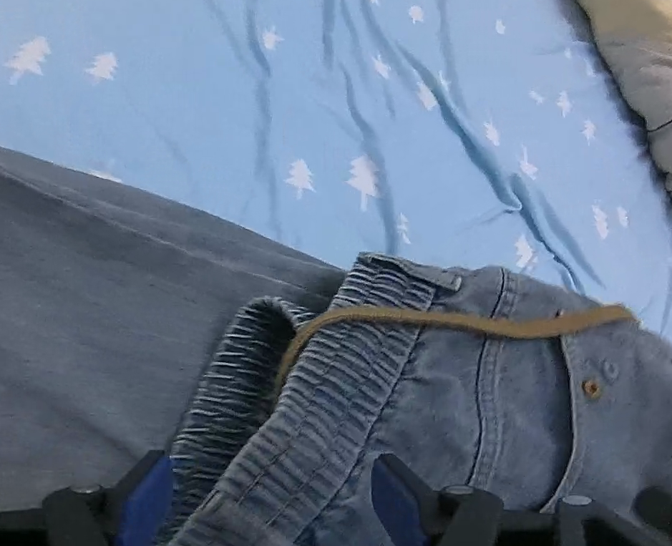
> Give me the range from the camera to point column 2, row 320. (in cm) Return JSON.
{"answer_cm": 22}
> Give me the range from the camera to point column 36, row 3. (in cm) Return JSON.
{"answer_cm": 32}
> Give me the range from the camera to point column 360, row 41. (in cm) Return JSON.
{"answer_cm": 44}
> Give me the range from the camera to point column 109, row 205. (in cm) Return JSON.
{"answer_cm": 27}
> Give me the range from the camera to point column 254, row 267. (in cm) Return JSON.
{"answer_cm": 30}
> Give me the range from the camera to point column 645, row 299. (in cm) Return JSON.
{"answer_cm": 51}
